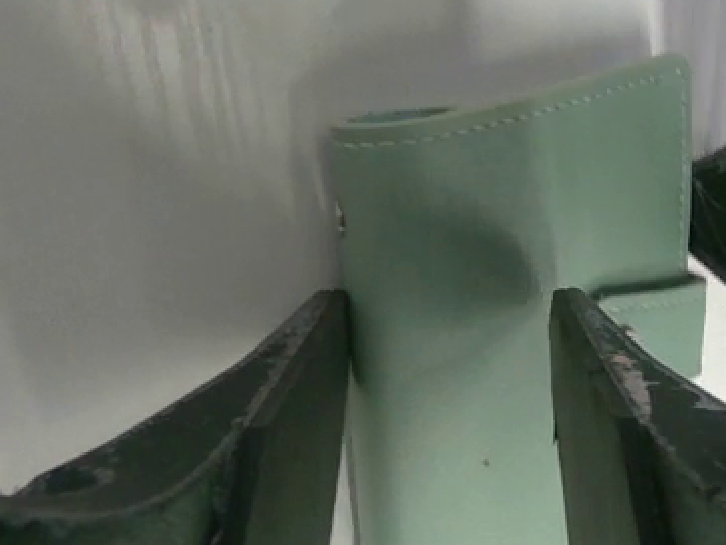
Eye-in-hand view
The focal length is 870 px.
what depth is the spot at pixel (206, 268) at
approx. 13.9 cm
In the actual world, the card holder at (509, 196) is how far from the spot at pixel (423, 155)?
approx. 1.7 cm
what depth is the card holder at (509, 196) at
approx. 14.0 cm
Let me know the depth of the spot at pixel (133, 101).
approx. 12.6 cm
Which one is closer up, the spot at pixel (423, 155) or the spot at pixel (708, 240)?
the spot at pixel (423, 155)
the depth at the spot at pixel (115, 69)?
approx. 12.3 cm
What is the direct line distance between the spot at pixel (206, 268) and the spot at pixel (471, 477)?
approx. 5.9 cm
